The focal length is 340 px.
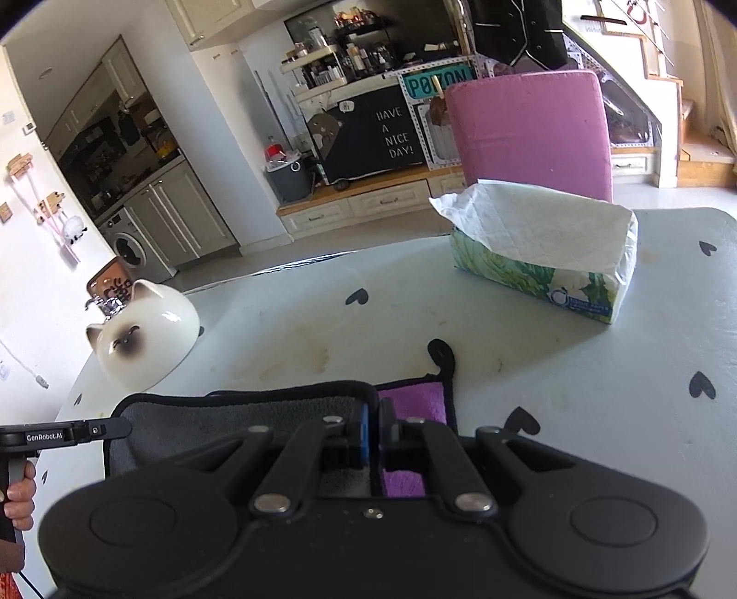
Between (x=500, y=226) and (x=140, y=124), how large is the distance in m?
3.120

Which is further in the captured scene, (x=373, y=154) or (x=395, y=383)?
(x=373, y=154)

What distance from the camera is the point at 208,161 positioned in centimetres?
182.9

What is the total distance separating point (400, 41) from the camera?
1.460 m

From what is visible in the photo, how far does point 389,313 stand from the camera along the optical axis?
1.121ft

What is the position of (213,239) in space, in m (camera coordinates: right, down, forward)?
(-1.231, -0.605, 2.340)

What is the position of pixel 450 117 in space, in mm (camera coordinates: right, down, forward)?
(331, -900, 1309)

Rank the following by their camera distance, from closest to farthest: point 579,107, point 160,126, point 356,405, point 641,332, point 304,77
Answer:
1. point 356,405
2. point 641,332
3. point 579,107
4. point 304,77
5. point 160,126

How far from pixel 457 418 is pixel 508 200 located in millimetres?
183

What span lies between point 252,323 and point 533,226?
0.337 metres

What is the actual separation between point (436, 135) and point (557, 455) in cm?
179.6

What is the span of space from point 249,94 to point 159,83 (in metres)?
0.623

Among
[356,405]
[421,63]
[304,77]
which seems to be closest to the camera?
[356,405]

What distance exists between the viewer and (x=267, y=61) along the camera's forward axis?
1691mm

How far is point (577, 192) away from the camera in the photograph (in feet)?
4.430

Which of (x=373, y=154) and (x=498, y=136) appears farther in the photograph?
(x=373, y=154)

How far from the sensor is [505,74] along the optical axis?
3.970 feet

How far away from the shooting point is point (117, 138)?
6.968 ft

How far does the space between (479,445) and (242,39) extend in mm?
2547

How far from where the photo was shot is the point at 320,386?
18.1 cm

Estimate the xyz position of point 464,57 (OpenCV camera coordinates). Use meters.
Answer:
(0.424, -1.255, 1.246)

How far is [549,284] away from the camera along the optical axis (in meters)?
0.256
